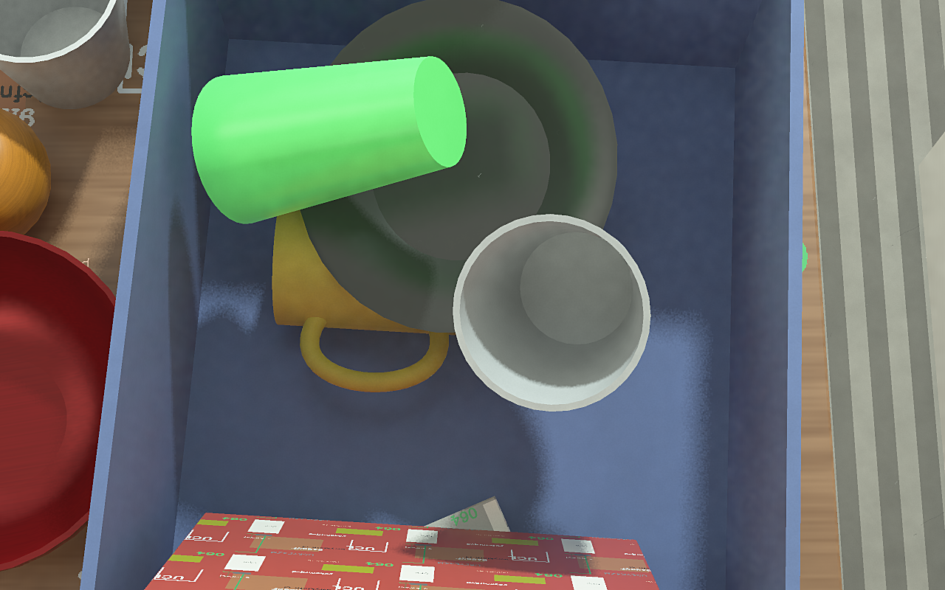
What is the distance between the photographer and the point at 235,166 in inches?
30.02

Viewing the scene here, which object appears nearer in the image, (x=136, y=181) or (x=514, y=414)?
(x=136, y=181)

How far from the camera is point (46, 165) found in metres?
0.87

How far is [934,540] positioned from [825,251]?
1.056ft

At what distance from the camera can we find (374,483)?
865 millimetres

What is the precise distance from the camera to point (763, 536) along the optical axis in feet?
2.45

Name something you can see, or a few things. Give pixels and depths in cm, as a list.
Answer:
- cup (551, 313): 78.1 cm

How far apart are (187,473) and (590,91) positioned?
0.29 metres

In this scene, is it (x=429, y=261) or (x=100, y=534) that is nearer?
(x=100, y=534)

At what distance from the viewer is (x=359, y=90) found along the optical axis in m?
0.74

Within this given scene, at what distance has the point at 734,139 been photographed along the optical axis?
0.92 metres

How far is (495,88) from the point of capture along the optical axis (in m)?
0.81

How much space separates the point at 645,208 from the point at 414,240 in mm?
154

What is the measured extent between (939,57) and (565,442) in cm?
110.9

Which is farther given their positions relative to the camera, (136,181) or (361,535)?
(361,535)

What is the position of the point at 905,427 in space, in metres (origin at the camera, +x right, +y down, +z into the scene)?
(0.450, 0.138, 1.705)

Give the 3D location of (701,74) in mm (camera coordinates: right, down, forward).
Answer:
(130, -125, 929)

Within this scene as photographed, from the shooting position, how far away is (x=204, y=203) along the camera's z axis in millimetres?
886
